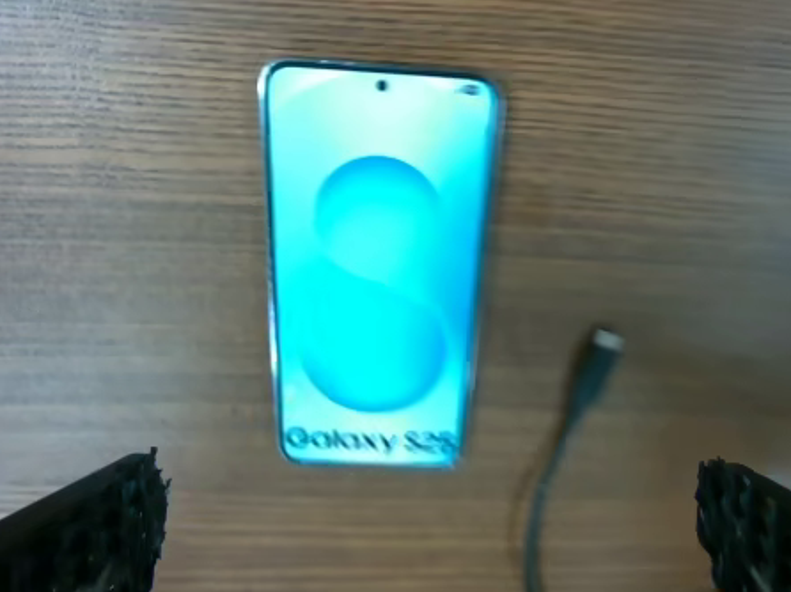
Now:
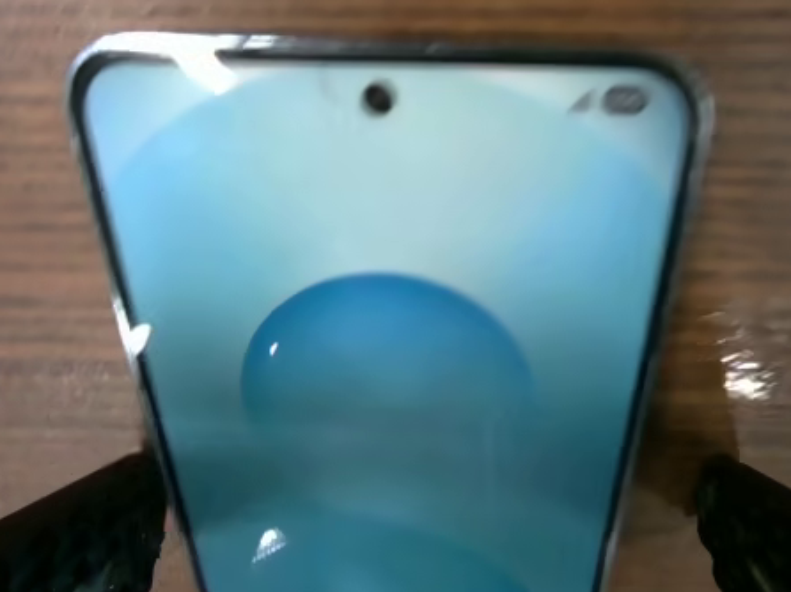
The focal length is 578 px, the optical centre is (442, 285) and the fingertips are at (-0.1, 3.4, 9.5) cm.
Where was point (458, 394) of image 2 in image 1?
[409, 212]
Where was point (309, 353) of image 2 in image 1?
[347, 190]
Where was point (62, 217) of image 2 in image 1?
[237, 131]
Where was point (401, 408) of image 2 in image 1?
[384, 219]
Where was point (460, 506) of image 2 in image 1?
[408, 273]
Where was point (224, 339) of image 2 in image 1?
[310, 182]
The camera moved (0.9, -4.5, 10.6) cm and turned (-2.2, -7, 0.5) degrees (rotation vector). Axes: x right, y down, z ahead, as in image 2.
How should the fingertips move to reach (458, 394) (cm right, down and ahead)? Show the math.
Same point in image 1: (409, 212)
Lens distortion: small
With the camera's turn undone = (409, 212) rotated by (2.2, 7, -0.5) degrees = (479, 189)
Shift in y = 189 - 394 = -205 px
Pixels from centre = 189 - 285 = -96 px
Depth = (focal length × move down - pixels from centre × move ahead) / shift = (578 × (-4.5) - (-96) × 10.6) / (-205) = (-2601 - (-1017.6)) / (-205) = -1583.4 / (-205) = 7.7 cm
Right of the camera = (x - centre x) × depth / focal length = (458 - 442) × 7.7 / 578 = 0.2 cm
Down from the camera = (y - centre y) × depth / focal length = (394 - 285) × 7.7 / 578 = 1.5 cm
Offset = (right, down, depth) - fingertips = (0.2, 1.5, 7.7) - (-0.1, 3.4, 9.5) = (0.3, -1.9, -1.8) cm
If I closed now, would that point be between the fingertips? no
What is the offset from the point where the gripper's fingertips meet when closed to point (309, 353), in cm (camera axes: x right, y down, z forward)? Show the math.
Same point in image 1: (347, 190)
Lens distortion: small
With the camera's turn undone = (347, 190) rotated by (2.2, 7, -0.5) degrees = (417, 169)
Shift in y = 169 - 353 = -184 px
Pixels from centre = 169 - 285 = -116 px
Depth = (focal length × move down - pixels from centre × move ahead) / shift = (578 × (-4.5) - (-116) × 10.6) / (-184) = (-2601 - (-1229.6)) / (-184) = -1371.4 / (-184) = 7.5 cm
Right of the camera = (x - centre x) × depth / focal length = (309 - 442) × 7.5 / 578 = -1.7 cm
Down from the camera = (y - centre y) × depth / focal length = (353 - 285) × 7.5 / 578 = 0.9 cm
Offset = (right, down, depth) - fingertips = (-1.7, 0.9, 7.5) - (-0.1, 3.4, 9.5) = (-1.6, -2.5, -2.0) cm
If I closed now, would that point be between the fingertips? no
